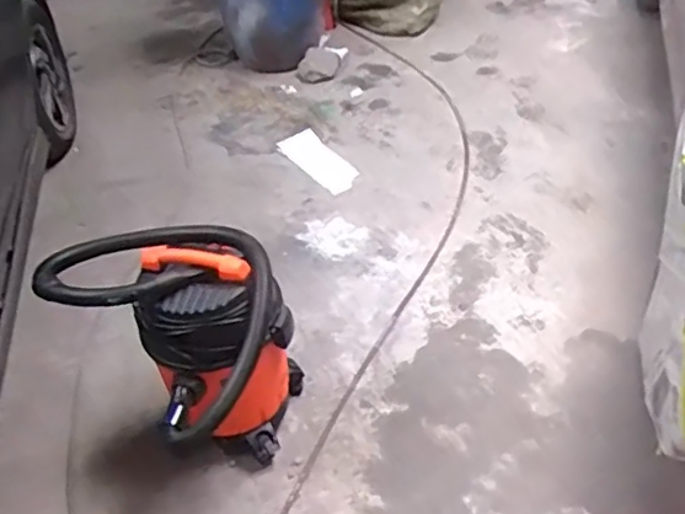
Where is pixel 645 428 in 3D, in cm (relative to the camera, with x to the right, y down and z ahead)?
(68.1, 38.7, 163.4)

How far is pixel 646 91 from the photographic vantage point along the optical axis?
2.548 meters

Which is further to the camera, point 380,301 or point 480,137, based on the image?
point 480,137

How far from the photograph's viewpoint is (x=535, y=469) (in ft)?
5.332

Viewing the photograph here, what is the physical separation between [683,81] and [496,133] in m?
0.894

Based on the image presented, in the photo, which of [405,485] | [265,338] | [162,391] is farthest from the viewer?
[162,391]

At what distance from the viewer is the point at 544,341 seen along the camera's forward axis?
1909 mm

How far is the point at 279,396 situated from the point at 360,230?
2.695ft

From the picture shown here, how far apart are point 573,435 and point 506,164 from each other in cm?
117.6

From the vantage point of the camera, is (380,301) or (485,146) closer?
(380,301)

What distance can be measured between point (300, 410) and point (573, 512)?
667 mm

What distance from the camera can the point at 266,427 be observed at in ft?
5.386

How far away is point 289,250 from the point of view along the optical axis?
2.267 metres

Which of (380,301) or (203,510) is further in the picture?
(380,301)

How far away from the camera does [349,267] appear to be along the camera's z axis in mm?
2215

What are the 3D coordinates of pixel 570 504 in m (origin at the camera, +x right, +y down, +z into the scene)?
(0.493, 0.537, 1.567)

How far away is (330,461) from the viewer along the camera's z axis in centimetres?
167.1

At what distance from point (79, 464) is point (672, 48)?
1949 mm

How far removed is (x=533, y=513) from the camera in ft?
5.119

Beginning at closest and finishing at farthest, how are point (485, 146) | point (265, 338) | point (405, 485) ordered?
point (265, 338) → point (405, 485) → point (485, 146)

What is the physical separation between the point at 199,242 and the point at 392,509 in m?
0.717

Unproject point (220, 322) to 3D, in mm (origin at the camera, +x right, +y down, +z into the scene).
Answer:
(-239, 129, 1393)

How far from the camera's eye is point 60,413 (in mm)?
1784
